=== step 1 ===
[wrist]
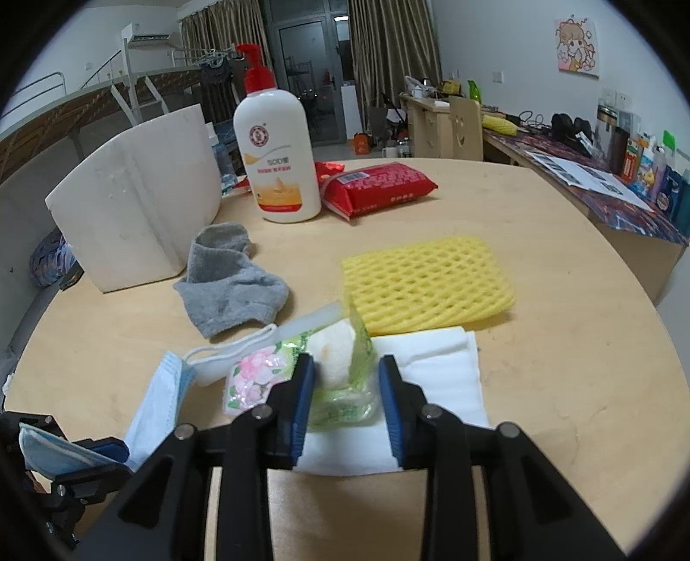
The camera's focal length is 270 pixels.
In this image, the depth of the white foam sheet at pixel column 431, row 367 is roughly 130mm.
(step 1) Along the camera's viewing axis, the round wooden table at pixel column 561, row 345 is 134mm out.
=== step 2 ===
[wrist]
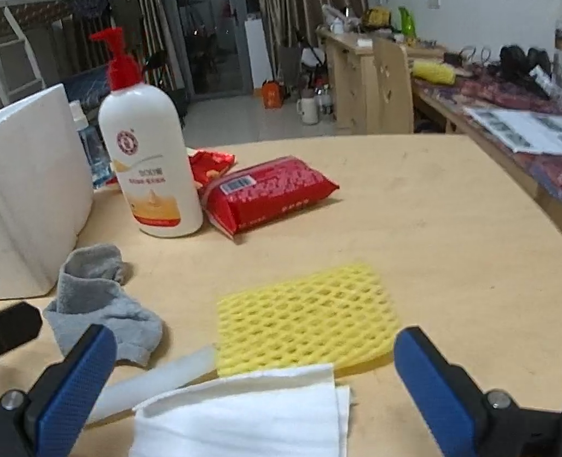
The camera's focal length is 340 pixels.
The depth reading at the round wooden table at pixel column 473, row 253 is 255mm.
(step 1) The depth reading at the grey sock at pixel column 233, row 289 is 184mm.
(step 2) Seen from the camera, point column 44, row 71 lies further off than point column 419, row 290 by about 2401mm.
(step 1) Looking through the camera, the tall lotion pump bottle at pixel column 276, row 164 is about 226mm away.
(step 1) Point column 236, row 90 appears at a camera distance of 2235mm.
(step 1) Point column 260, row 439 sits 65mm from the camera.
